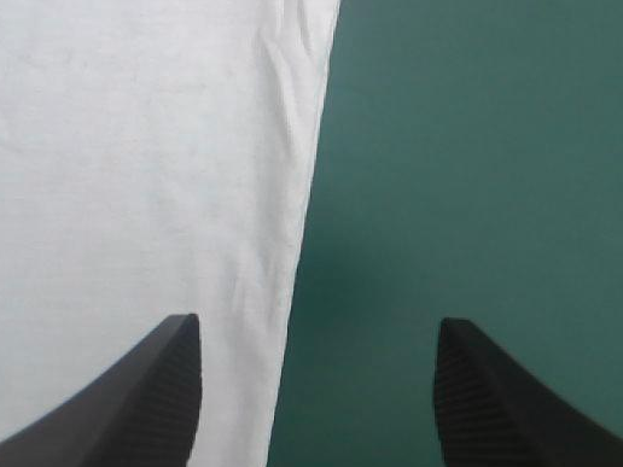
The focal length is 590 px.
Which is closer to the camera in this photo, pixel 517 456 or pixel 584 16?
pixel 517 456

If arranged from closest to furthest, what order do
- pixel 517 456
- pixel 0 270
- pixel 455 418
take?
pixel 517 456 < pixel 455 418 < pixel 0 270

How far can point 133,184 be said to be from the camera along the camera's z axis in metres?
0.213

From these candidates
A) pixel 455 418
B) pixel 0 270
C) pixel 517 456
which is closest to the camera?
pixel 517 456

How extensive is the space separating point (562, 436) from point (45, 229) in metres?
0.185

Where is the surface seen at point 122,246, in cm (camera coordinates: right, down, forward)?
(-6.7, 0.5, 21.3)

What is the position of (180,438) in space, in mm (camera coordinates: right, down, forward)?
(-23, 36, 109)

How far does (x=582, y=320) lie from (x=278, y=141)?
13.3 centimetres

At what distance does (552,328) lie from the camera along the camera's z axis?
9.00 inches

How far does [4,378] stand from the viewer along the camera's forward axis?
21.2cm

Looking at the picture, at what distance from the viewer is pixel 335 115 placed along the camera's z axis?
0.715 ft

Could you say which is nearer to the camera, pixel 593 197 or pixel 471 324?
pixel 471 324

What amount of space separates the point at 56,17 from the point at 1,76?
28 millimetres

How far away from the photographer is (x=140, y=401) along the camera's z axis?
0.287 feet

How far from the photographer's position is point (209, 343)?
0.216m

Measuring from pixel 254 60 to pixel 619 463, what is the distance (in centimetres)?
17.8

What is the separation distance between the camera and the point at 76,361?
214mm

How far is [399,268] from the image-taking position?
22.3 centimetres

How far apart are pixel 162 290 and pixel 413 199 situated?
97mm

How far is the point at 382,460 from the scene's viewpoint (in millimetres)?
225

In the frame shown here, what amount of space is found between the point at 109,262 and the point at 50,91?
2.53 inches

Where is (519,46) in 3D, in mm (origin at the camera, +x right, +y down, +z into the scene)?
(79, -71, 223)
